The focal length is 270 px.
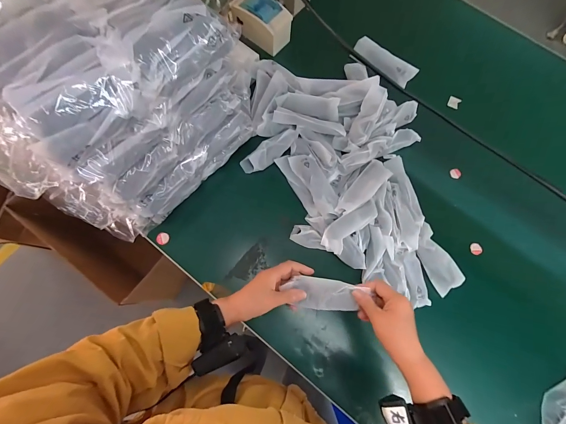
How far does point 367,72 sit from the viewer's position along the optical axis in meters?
0.645

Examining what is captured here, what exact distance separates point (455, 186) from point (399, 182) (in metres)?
0.157

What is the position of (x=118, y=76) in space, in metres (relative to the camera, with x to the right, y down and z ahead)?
(-0.180, -0.148, 0.303)

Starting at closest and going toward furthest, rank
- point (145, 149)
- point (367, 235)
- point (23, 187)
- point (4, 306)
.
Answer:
point (23, 187), point (145, 149), point (367, 235), point (4, 306)

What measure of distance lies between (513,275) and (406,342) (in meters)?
0.481

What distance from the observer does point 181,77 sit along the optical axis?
35.1 centimetres

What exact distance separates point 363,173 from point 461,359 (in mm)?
599

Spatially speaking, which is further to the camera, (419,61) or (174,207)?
(419,61)

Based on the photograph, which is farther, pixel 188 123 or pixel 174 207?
pixel 174 207

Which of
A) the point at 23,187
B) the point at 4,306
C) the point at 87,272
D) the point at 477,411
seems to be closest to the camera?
the point at 23,187

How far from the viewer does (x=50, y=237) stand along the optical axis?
41.07 inches

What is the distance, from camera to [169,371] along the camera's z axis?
0.343m

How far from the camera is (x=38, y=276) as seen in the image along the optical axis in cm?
149.8

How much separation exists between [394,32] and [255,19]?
0.338 metres

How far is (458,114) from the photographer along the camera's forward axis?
65.1 centimetres

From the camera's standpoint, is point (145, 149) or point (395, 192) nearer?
point (145, 149)

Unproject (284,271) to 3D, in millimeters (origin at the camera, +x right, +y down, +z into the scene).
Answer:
(2, 98, 445)

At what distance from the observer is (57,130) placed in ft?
0.958

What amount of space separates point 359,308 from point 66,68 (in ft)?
1.559

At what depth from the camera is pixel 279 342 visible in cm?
50.5

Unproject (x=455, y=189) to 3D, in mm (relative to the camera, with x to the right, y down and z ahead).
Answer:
(398, -51, 613)

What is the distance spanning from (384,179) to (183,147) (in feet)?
1.270

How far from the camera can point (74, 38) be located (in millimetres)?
292
